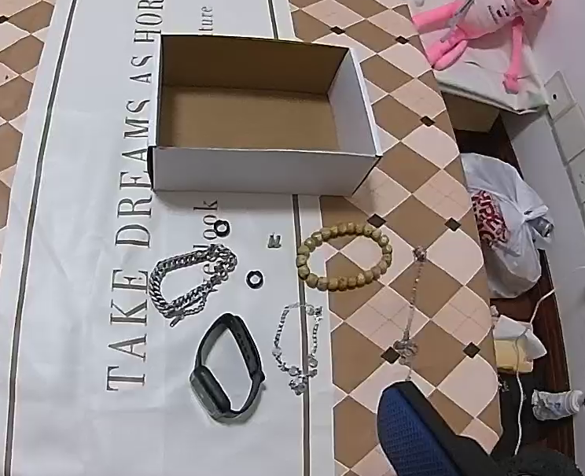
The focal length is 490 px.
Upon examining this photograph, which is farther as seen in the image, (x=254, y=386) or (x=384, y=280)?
(x=384, y=280)

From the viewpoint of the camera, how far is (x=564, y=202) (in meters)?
0.892

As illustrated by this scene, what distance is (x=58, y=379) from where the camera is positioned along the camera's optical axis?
0.317 meters

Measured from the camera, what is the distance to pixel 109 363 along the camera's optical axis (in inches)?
13.10

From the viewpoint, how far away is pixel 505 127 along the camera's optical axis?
3.488ft

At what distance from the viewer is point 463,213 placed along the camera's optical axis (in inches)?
18.43

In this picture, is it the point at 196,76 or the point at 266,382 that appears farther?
the point at 196,76

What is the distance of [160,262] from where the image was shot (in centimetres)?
37.1

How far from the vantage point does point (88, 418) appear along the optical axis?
1.027 ft

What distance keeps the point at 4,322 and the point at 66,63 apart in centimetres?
26.7

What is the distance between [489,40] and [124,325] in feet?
3.241

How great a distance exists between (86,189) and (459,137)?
934mm

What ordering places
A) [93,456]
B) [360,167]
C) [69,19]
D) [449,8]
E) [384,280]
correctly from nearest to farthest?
1. [93,456]
2. [360,167]
3. [384,280]
4. [69,19]
5. [449,8]

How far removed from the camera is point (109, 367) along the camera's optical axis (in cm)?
33.2

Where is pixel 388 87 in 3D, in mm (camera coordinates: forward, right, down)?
(510, 112, -163)

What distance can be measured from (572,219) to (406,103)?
591mm

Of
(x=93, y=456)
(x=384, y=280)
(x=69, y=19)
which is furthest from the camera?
(x=69, y=19)

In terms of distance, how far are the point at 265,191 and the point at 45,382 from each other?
240 millimetres

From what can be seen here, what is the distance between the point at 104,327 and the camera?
0.342m

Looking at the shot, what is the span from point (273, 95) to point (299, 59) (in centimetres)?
5.1

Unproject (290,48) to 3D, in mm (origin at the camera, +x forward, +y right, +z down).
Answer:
(414, 4, -170)

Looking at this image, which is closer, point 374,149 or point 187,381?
point 187,381

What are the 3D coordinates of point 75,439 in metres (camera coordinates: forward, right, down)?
(0.305, -0.152, 0.149)
